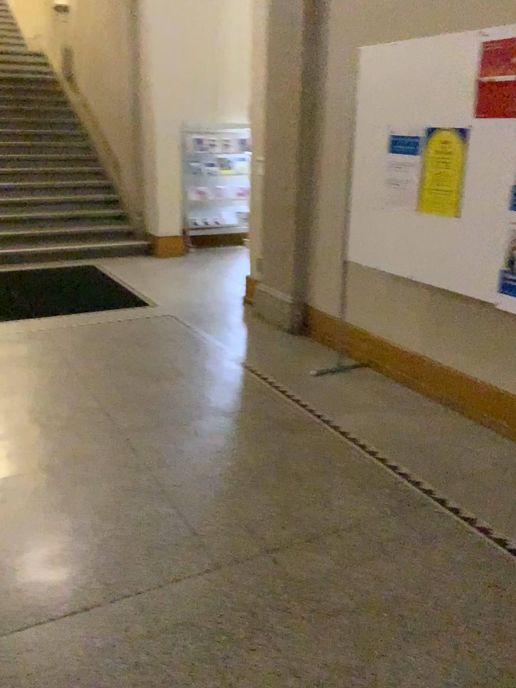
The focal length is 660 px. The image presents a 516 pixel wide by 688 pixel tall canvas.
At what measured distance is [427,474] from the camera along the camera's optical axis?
3086mm

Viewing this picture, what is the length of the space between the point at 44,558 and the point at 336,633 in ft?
3.53

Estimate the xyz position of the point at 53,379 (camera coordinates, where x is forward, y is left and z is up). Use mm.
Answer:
(4079, 1260, -221)

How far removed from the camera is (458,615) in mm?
2193

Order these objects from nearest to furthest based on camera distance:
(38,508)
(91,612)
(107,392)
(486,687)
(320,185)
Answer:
(486,687)
(91,612)
(38,508)
(107,392)
(320,185)

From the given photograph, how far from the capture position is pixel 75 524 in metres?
2.62

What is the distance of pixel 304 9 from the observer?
456 centimetres

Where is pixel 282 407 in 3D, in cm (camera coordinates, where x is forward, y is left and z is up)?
(376, -14, -36)

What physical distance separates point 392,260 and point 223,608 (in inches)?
84.6

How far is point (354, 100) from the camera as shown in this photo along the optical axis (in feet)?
12.5

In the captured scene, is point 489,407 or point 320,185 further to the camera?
point 320,185

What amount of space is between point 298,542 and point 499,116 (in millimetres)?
1993

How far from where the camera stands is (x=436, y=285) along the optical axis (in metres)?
3.38

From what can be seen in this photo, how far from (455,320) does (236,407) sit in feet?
4.33

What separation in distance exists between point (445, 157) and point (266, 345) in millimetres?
2005

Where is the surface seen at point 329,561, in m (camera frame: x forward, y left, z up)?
(2.45, -0.26, -0.80)

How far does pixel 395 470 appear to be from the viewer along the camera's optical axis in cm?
311

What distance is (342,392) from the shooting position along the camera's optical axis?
4.01 m

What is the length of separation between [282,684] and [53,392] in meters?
2.46

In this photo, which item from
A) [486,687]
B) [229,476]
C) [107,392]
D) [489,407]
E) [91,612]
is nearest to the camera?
[486,687]

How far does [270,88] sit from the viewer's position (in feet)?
16.0

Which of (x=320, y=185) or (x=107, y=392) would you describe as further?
(x=320, y=185)

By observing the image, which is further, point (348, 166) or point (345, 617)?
point (348, 166)
